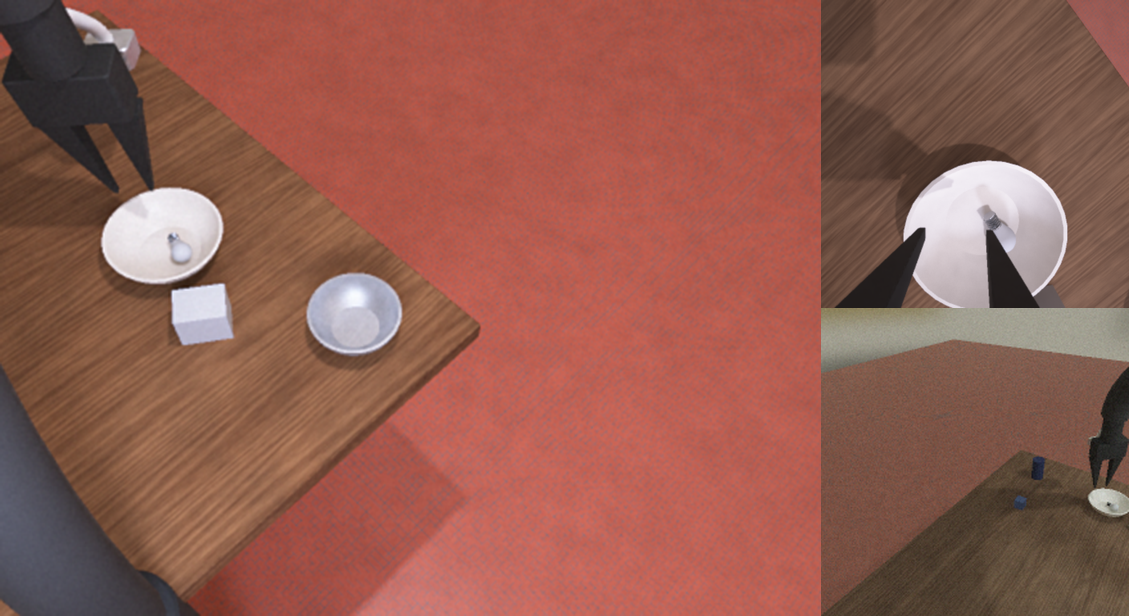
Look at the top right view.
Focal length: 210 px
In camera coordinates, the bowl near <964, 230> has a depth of 194 millimeters.
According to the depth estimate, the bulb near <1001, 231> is 177 millimeters from the camera.
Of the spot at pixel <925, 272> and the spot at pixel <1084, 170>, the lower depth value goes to the spot at pixel <925, 272>.
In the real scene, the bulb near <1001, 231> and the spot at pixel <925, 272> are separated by 70 millimeters, point to point.
